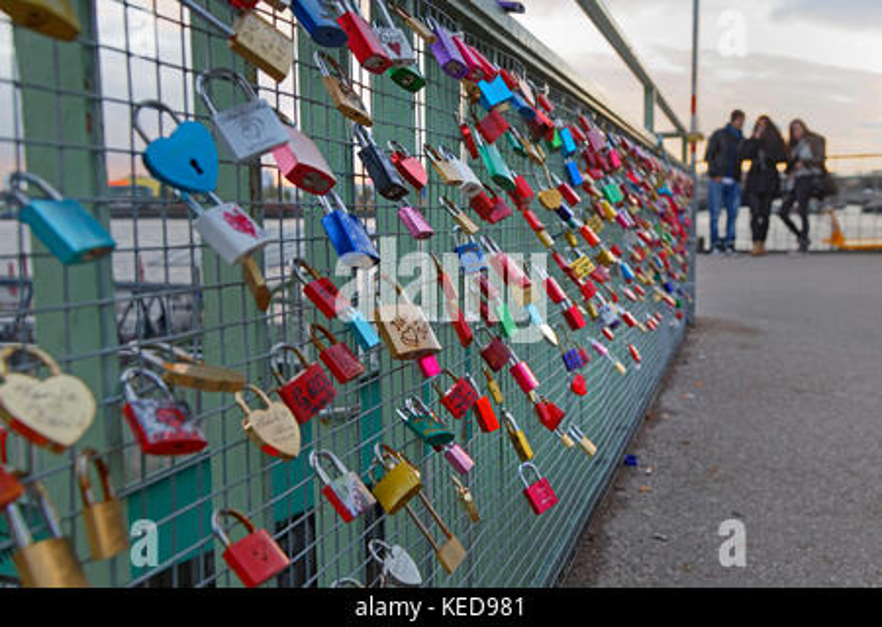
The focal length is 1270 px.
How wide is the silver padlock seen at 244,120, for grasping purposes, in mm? Just about 38 millimetres.
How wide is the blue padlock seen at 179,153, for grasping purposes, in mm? Just about 46 millimetres.
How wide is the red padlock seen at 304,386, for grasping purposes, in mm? Just about 37 millimetres.
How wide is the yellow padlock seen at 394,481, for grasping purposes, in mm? Just about 37 millimetres.
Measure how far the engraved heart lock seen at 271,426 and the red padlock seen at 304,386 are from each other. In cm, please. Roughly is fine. My estimate is 6 centimetres.
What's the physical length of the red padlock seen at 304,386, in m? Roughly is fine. It's about 0.06 metres long.
